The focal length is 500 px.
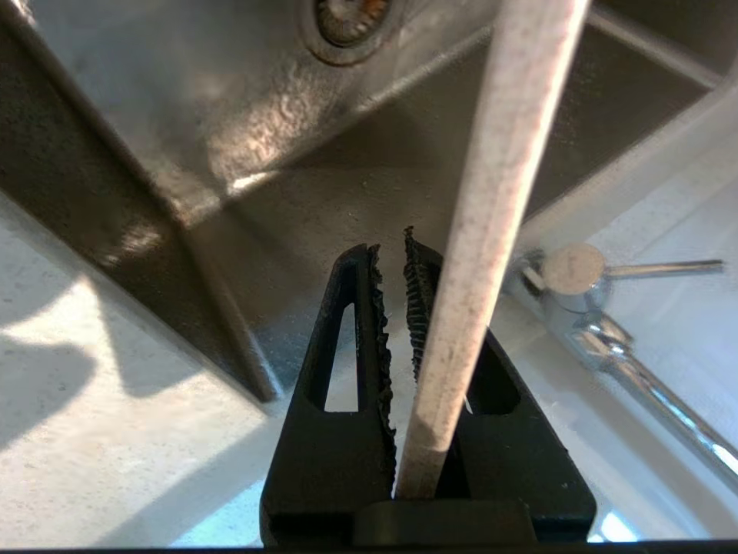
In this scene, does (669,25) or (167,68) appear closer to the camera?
(167,68)

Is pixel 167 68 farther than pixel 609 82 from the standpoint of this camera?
No

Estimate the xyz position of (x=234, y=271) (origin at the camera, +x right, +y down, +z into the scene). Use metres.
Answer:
(-0.124, -0.005, 0.445)

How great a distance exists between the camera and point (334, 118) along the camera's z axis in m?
0.492

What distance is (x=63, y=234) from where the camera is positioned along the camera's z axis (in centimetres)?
18.3

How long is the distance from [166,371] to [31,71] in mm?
203

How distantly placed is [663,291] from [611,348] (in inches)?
5.30

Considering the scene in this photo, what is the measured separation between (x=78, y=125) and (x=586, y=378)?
0.467 metres

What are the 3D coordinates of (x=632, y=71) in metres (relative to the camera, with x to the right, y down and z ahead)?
(0.259, -0.203, 0.498)

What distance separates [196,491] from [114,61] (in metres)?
0.326

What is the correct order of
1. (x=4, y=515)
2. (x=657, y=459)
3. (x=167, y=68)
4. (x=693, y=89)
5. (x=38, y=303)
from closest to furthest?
(x=38, y=303) < (x=4, y=515) < (x=167, y=68) < (x=657, y=459) < (x=693, y=89)

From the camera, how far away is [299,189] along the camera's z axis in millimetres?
477

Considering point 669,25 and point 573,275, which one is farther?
point 669,25

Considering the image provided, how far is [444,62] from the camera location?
1.712 ft

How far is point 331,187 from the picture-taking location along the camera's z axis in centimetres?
47.5

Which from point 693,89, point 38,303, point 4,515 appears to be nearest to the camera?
point 38,303

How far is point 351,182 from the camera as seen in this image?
1.556ft

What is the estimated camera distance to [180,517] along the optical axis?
39.8 centimetres

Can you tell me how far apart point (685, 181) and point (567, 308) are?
0.266m

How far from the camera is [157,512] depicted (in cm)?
36.3

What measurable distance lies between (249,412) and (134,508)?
106 millimetres

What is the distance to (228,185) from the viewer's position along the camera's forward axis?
18.63 inches

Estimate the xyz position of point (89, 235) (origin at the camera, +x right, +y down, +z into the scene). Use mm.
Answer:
(-126, -18, 214)
